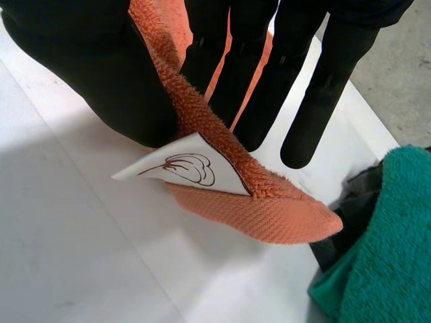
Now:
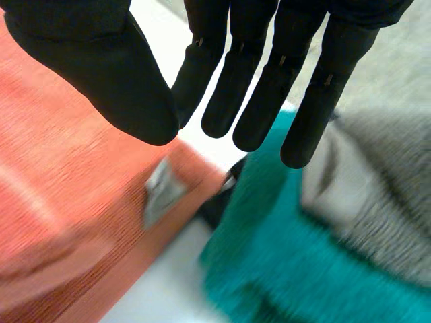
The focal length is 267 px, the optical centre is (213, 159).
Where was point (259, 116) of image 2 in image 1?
moved
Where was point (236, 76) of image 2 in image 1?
moved
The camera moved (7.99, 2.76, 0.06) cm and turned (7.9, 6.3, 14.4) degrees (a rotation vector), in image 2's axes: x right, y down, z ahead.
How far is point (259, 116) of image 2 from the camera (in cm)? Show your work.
Same point in image 1: it moved, so can't triangulate
Depth by eye ≈ 12.5 cm
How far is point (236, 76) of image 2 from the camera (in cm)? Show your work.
Same point in image 1: it moved, so can't triangulate
Depth by eye ≈ 12.7 cm
